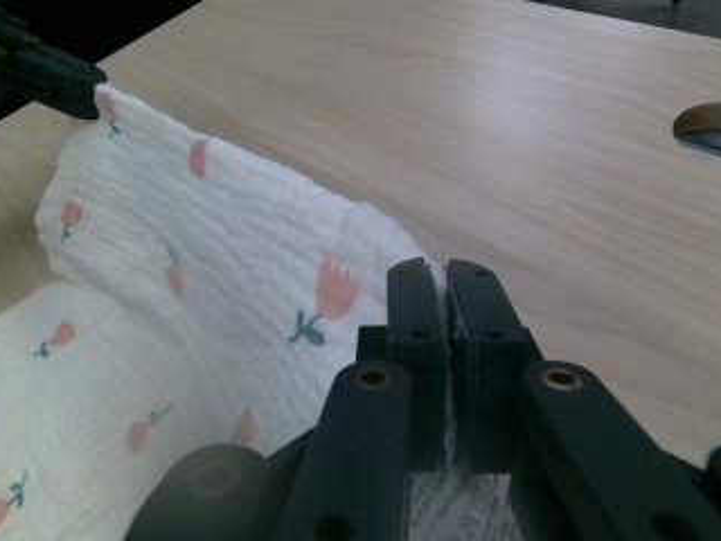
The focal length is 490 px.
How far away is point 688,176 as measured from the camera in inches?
9.54

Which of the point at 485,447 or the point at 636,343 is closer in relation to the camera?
the point at 485,447

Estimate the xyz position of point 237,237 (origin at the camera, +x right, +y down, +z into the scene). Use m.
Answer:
(-0.049, -0.013, 0.201)

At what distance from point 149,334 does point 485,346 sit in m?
0.236

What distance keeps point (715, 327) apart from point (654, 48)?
21.4 centimetres

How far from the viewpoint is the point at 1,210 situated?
1.316ft

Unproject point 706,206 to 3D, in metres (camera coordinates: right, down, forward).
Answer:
(0.171, -0.032, 0.229)

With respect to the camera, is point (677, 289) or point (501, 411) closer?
point (501, 411)

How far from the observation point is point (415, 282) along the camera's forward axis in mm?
95

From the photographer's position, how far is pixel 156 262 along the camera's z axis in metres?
0.261

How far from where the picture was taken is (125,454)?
0.767 ft

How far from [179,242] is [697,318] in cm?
23.7

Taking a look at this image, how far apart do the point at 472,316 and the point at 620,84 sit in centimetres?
28.9

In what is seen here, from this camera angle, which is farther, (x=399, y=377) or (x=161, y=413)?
(x=161, y=413)

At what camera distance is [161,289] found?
262mm

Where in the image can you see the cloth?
(199, 260)

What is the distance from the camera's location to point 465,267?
4.14 inches

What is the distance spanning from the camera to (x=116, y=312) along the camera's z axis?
0.947ft
